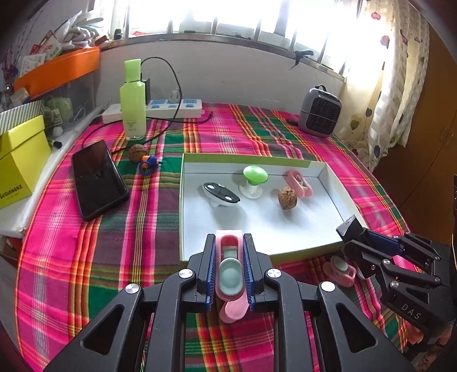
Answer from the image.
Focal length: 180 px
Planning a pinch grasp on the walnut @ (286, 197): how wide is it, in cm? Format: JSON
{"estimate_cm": 2.5}

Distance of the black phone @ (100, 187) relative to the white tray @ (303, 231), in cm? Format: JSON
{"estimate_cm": 27.8}

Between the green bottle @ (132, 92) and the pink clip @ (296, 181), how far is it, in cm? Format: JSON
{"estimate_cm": 30.4}

